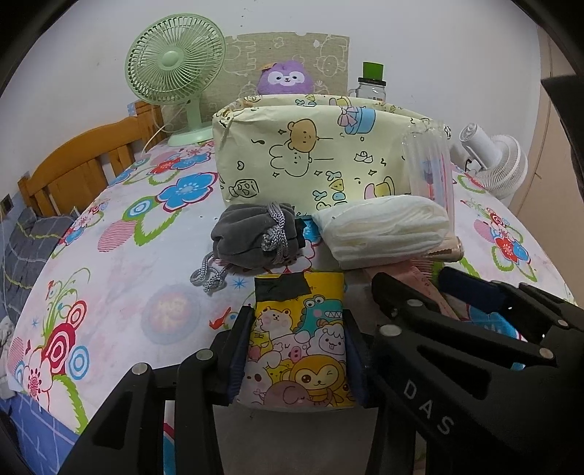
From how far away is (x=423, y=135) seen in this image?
5.38 inches

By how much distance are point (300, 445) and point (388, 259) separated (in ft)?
0.349

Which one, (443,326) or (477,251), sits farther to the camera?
(477,251)

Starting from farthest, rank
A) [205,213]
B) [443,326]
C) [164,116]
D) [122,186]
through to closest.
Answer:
[164,116], [122,186], [205,213], [443,326]

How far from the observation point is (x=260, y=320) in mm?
105

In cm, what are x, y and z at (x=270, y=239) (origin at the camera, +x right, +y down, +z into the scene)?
(-1.4, -0.9, 13.0)

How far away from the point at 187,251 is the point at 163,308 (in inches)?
2.22

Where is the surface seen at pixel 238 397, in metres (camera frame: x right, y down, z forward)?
(-0.024, 0.061, 0.080)

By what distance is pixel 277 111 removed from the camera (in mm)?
123

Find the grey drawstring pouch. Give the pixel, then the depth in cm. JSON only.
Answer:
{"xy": [252, 234], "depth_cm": 13.0}

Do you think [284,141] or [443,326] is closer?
[443,326]

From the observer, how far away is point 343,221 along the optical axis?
4.29 inches

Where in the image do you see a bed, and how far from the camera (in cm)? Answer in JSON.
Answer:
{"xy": [120, 234], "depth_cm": 19.4}

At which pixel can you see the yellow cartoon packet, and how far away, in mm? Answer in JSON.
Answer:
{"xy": [299, 340], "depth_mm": 96}

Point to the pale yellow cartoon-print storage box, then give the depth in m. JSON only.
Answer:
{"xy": [310, 154], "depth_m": 0.147}

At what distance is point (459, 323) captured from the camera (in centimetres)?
6.2

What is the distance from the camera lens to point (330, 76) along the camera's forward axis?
488 mm

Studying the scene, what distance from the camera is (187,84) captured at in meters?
0.311

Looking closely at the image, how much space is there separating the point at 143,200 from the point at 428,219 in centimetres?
31.1

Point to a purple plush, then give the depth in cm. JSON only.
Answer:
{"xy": [287, 77], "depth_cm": 42.2}

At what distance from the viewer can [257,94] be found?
0.513 m

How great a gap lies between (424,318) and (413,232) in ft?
0.156
